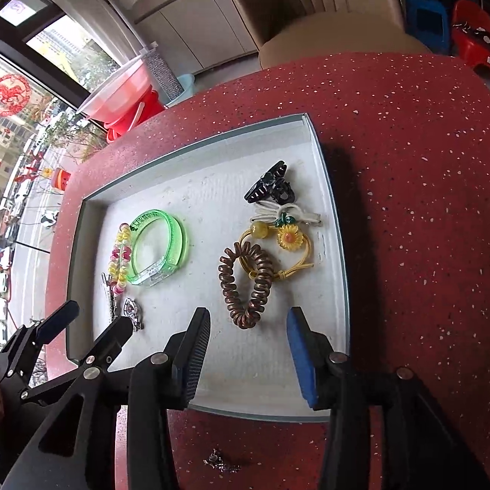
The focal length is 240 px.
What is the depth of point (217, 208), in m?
0.198
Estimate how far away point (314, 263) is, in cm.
15.7
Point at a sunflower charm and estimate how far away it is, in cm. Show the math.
Pixel: (290, 238)
Edges: (284, 225), (296, 250)
Size in the image = sqrt((296 - 284)**2 + (250 - 225)**2) = 28 px
Physical size ~ 1.9 cm
Distance = focal length * physical size / size in the image = 240 * 1.9 / 28 = 16.3 cm
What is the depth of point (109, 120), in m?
0.772
